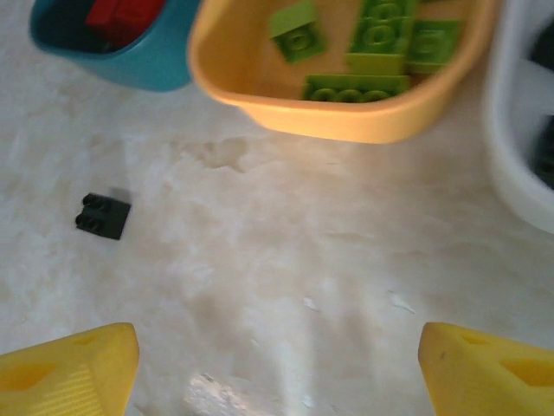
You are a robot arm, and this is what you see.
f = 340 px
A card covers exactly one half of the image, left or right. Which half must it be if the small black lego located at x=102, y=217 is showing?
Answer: right
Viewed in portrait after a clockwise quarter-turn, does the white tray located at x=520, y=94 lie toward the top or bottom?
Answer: bottom
